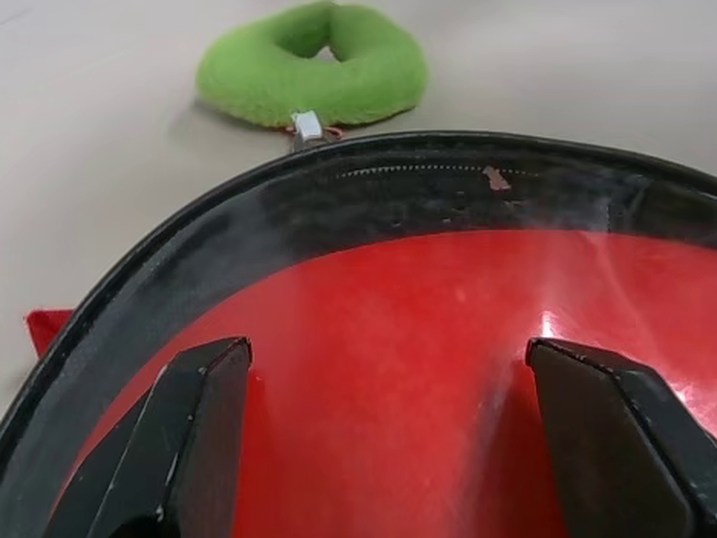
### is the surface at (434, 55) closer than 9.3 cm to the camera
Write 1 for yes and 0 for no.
0

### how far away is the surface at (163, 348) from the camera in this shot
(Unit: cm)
12.4 cm, roughly.

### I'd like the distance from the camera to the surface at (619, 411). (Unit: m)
Its depth is about 0.073 m.

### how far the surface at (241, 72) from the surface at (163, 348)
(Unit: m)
Looks like 0.110 m.

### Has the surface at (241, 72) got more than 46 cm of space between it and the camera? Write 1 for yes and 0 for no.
0

